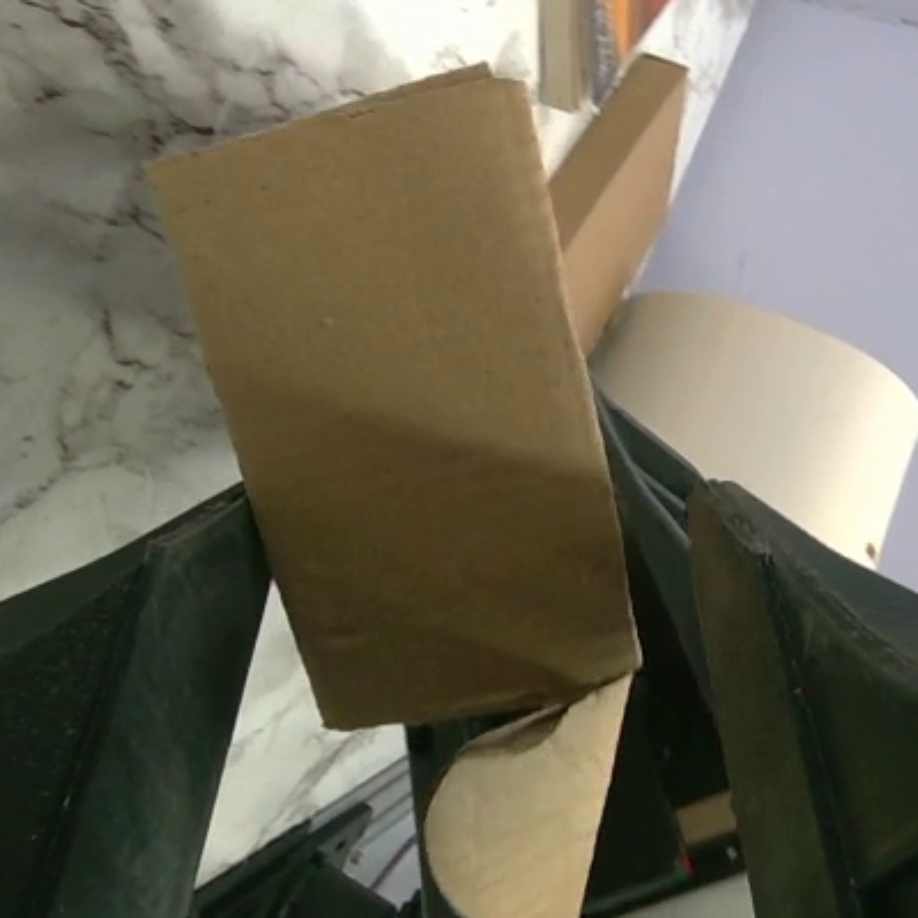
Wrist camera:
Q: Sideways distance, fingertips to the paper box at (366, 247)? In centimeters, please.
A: 1.4 to the left
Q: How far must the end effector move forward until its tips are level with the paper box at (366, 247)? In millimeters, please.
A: 12
